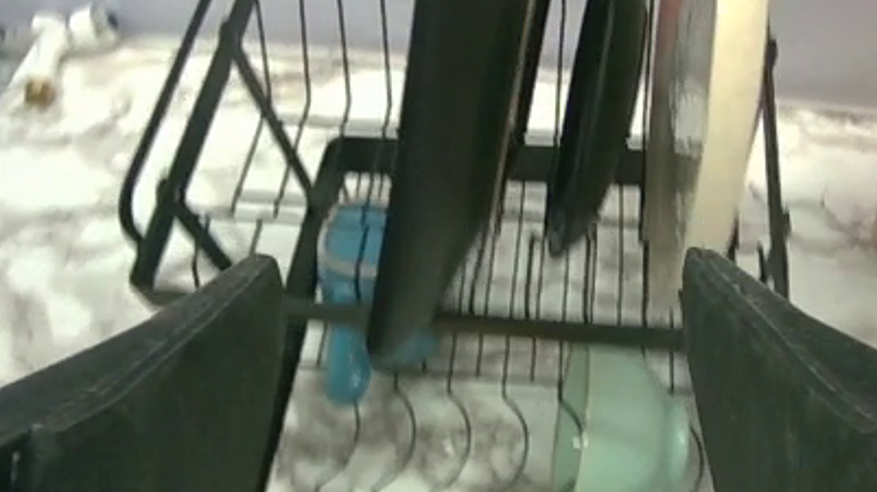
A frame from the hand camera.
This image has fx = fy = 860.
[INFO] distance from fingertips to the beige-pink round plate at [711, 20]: 127 millimetres
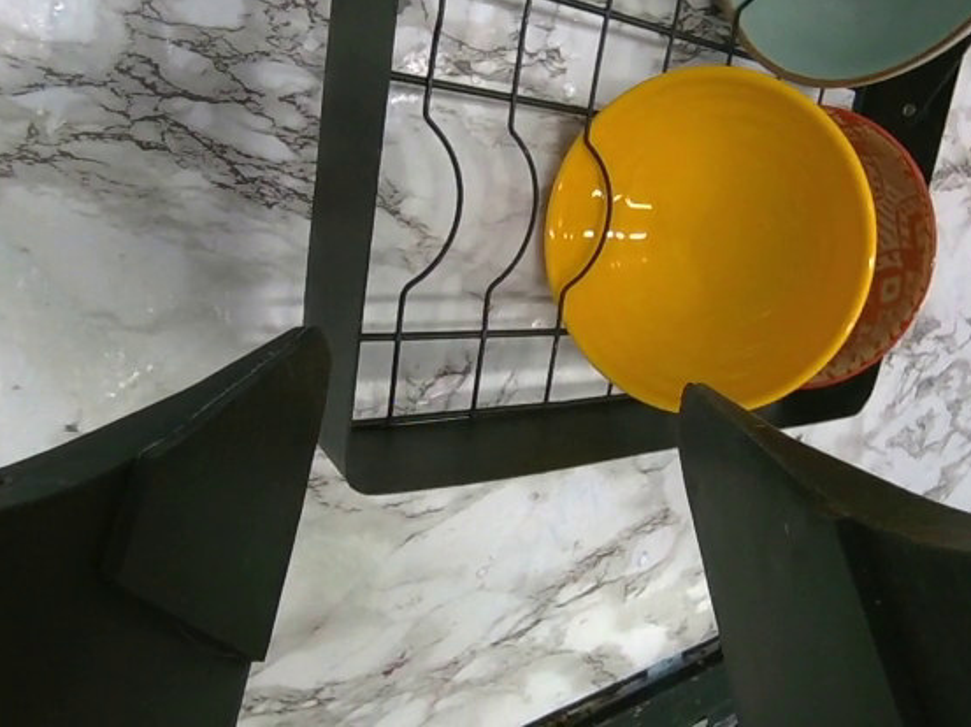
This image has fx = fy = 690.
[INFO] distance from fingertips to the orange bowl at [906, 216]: 195 millimetres
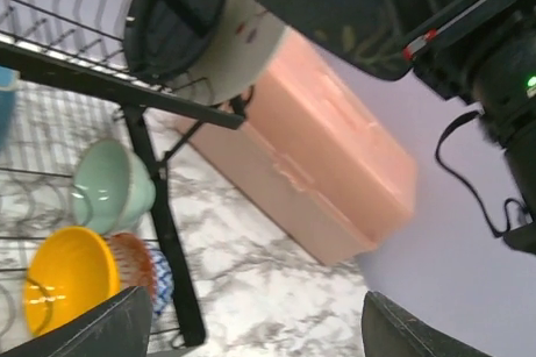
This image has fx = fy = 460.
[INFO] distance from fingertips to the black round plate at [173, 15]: 418 millimetres
